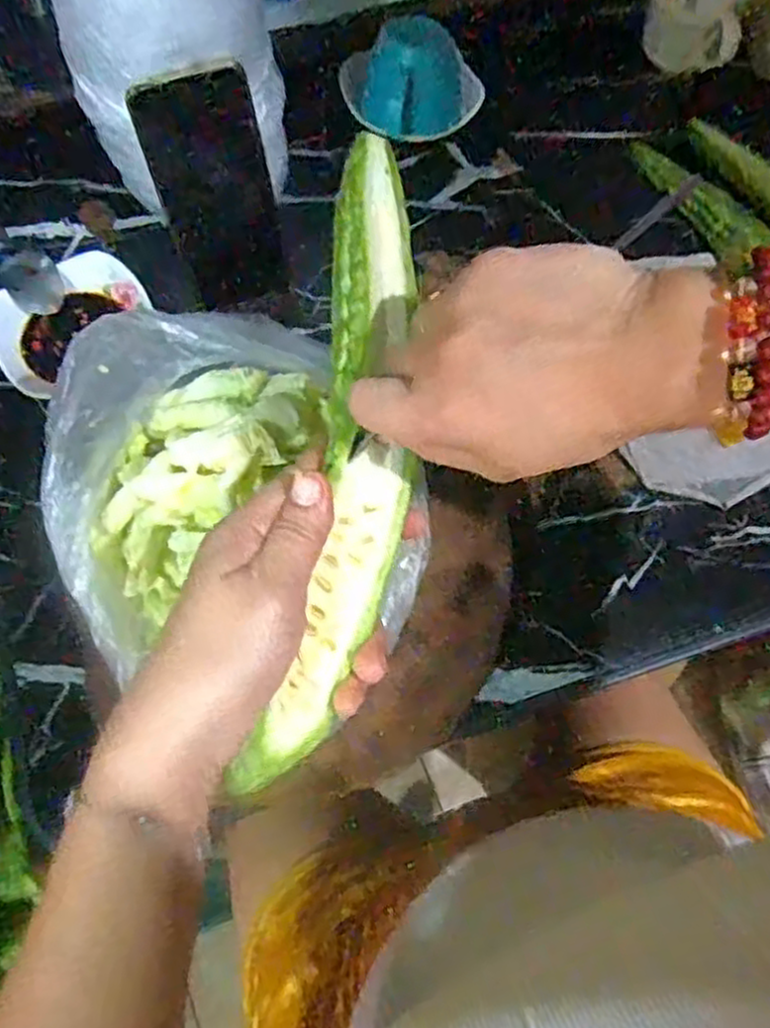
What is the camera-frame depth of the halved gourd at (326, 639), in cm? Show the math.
Opposite edges: (372, 439), (256, 791)
Real size across the view ≈ 15.3 cm
Size in the image = sqrt((372 - 256)^2 + (791 - 439)^2) = 371 px
Focal length ≈ 750 px
Depth = focal length * real size / size in the image = 750 * 15.3 / 371 = 30.9 cm
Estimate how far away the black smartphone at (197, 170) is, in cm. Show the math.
Opposite edges: (178, 73), (239, 307)
Real size across the view ≈ 16.3 cm
Size in the image = sqrt((239 - 178)^2 + (307 - 73)^2) = 242 px
Depth = focal length * real size / size in the image = 750 * 16.3 / 242 = 50.5 cm
